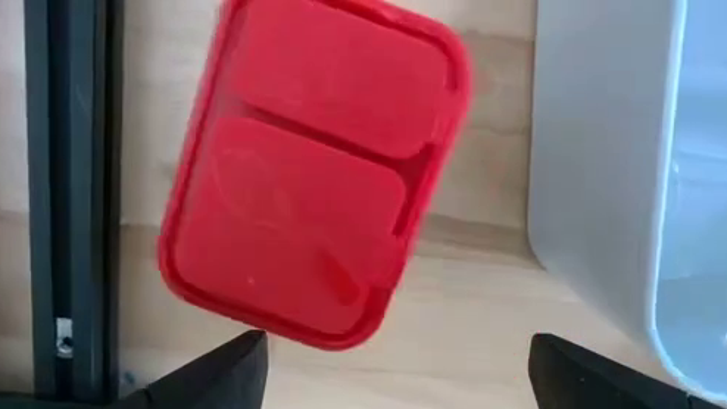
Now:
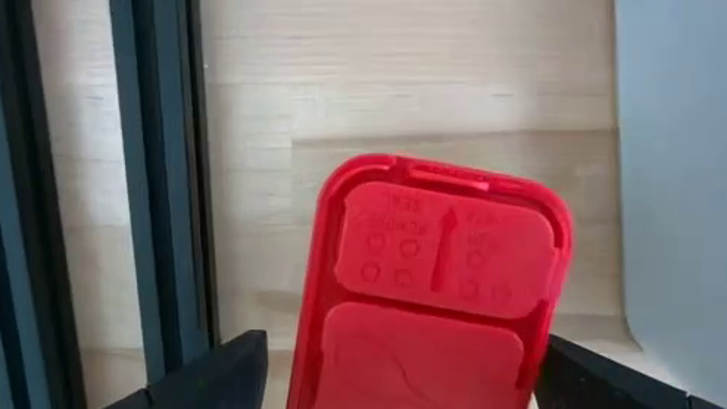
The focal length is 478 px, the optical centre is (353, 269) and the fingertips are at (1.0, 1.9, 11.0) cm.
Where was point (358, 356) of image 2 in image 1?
[239, 174]
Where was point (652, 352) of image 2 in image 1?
[553, 266]
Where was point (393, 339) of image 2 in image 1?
[275, 159]
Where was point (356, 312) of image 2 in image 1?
[244, 124]
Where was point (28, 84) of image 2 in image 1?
out of view
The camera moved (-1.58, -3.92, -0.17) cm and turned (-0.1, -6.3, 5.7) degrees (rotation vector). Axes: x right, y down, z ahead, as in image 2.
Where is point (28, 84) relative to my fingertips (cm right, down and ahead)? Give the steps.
In image 1: out of view, so can't triangulate
Estimated depth ≈ 15.4 cm
Right of the camera = (x - centre x) × depth / focal length = (28 - 353) × 15.4 / 478 = -10.5 cm
Down from the camera = (y - centre y) × depth / focal length = (84 - 269) × 15.4 / 478 = -6.0 cm
Offset = (right, down, depth) - fingertips = (-10.5, -6.0, 15.4) - (1.0, 1.9, 11.0) = (-11.5, -7.9, 4.4) cm
If I closed now, would that point be between the fingertips? no
